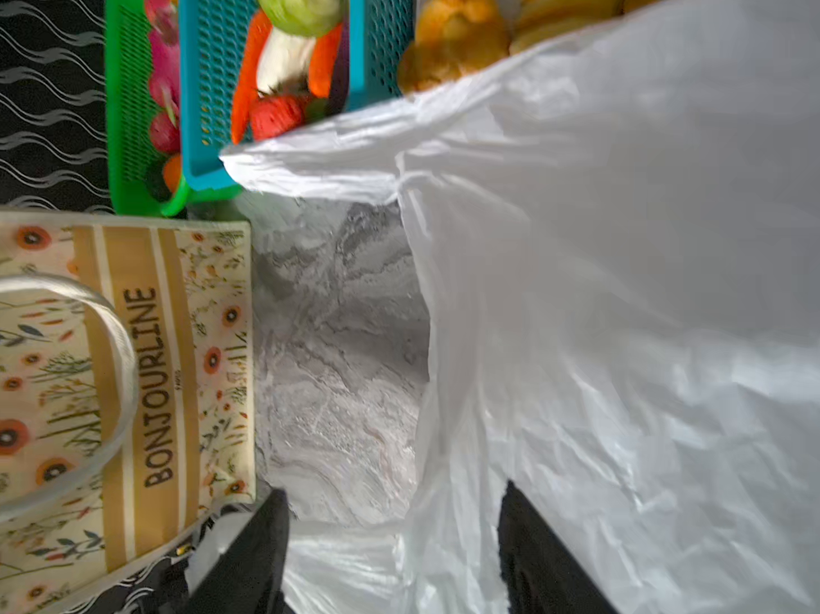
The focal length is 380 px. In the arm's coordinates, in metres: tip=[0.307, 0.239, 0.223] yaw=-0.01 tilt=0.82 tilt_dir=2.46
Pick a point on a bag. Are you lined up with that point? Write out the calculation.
Bag: at (66, 447)
Where the gripper would land if lowered straight down: (587, 375)
Offset right in the image: about -0.413 m
Offset up in the image: about -0.084 m
Image right, in the arm's axes = (cos(yaw), sin(yaw)) = (cos(-0.01), sin(-0.01)) = (1.000, -0.010)
Image up, in the arm's axes = (-sin(yaw), cos(yaw)) = (0.010, 1.000)
Move = offset right * image right + offset up * image up = -0.413 * (1.000, -0.010) + (-0.084) * (0.010, 1.000) = (-0.414, -0.080) m
Target = tip + move = (0.307, 0.239) + (-0.414, -0.080) = (-0.107, 0.159) m
Distance to move = sqrt((-0.414)^2 + (-0.080)^2) = 0.422 m
Lined up (within 0.02 m)? 0.422 >= 0.02, so no
